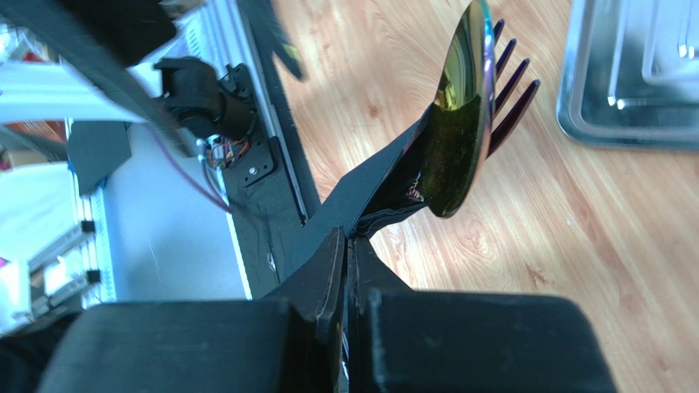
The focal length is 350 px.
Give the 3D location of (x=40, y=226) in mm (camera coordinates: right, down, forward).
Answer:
(-1018, 105, 1165)

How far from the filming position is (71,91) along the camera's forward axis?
0.384m

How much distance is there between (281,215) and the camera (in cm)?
50.5

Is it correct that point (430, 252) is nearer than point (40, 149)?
Yes

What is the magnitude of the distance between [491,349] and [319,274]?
0.224ft

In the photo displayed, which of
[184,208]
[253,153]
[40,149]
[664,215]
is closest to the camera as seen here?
[664,215]

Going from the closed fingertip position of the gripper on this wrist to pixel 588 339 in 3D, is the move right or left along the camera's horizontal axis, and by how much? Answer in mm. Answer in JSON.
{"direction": "right", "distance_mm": 23}

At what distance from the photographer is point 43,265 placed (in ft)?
2.696

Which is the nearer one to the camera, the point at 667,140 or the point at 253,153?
the point at 667,140

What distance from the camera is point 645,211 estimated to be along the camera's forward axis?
1.005 feet

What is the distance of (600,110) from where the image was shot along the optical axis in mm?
330

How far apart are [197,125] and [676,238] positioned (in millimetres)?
513

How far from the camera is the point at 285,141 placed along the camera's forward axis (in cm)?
52.1

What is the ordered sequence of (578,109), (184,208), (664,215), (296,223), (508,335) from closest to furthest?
(508,335) < (664,215) < (578,109) < (296,223) < (184,208)

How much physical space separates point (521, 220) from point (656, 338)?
141mm

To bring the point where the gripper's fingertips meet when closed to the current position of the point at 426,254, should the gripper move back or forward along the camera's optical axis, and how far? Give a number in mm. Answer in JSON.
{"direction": "forward", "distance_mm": 249}

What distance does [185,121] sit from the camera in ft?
1.453

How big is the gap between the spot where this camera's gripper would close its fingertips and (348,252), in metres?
0.033

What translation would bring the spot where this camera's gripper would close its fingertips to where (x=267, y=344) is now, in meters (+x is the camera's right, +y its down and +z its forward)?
(-0.007, -0.003, -0.117)

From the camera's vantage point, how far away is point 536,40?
1.200ft

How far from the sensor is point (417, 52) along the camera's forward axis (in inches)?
16.96

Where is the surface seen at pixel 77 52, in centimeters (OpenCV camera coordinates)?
(-11.7, -6.2, 15.2)

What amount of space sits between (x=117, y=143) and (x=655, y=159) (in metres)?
0.868

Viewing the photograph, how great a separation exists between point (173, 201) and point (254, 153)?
21.2 centimetres

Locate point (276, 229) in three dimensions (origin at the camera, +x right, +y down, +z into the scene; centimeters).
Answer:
(-9.8, 4.9, 50.6)

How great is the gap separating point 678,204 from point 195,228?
0.614 metres

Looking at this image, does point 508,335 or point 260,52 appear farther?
point 260,52
